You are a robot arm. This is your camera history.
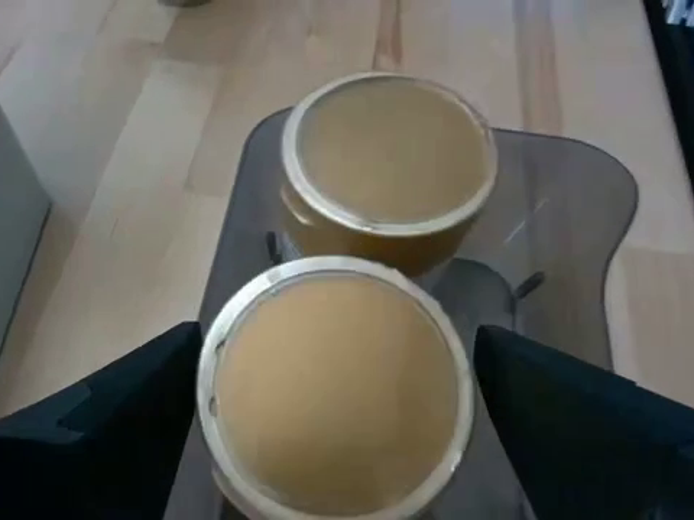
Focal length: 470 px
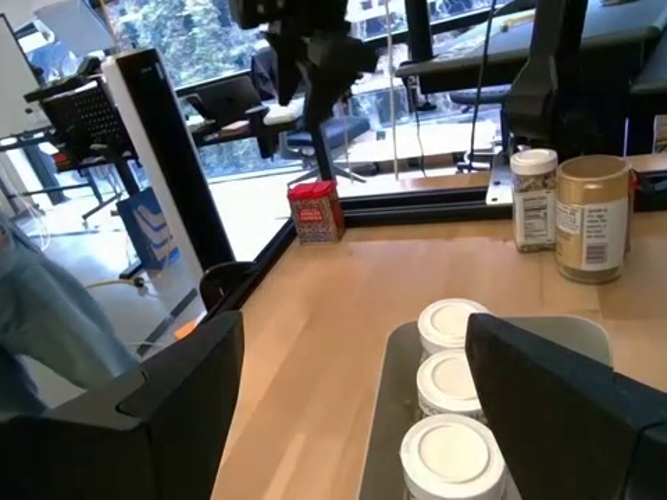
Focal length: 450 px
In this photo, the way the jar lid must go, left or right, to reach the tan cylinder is right.
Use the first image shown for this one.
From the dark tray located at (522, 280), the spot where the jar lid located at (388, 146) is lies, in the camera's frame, 9 centimeters left, 4 centimeters up and 12 centimeters back.
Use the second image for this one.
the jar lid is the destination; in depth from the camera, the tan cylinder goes closer
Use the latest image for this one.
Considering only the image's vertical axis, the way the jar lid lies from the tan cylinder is down.
